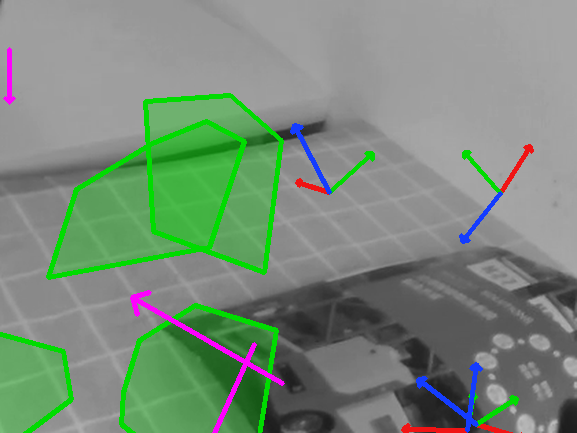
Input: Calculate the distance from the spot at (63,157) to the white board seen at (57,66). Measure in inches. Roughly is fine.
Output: The actual distance between the spot at (63,157) and the white board seen at (57,66) is close to 6 in.
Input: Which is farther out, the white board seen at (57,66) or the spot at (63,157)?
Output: For the white board seen at (57,66) versus the spot at (63,157), the deeper object is the white board seen at (57,66).
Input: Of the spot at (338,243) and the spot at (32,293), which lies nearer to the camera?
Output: The spot at (338,243) and the spot at (32,293) differ in depth, and the closer of them is the spot at (32,293).
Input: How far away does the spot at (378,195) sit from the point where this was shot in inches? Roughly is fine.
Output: Looking through the camera, the spot at (378,195) is about 28 in away.
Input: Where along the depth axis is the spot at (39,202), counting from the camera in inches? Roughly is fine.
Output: The camera depth at the spot at (39,202) is 25 in.
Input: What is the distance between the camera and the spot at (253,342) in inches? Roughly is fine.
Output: From the lens, the spot at (253,342) is about 20 in away.
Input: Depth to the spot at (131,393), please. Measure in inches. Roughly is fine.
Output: The distance from the camera to the spot at (131,393) is 20 in.
